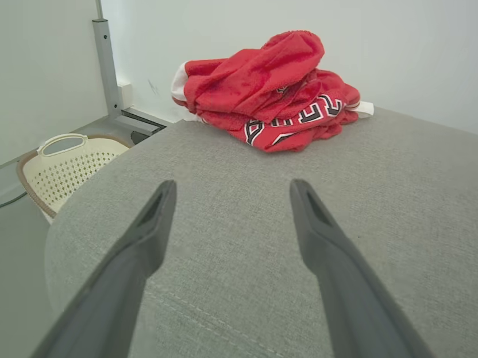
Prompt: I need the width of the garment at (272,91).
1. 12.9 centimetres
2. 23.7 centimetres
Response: 1

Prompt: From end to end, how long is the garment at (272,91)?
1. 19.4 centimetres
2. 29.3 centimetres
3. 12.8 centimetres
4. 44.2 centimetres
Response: 1

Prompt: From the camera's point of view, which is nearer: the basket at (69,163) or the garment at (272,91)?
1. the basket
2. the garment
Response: 2

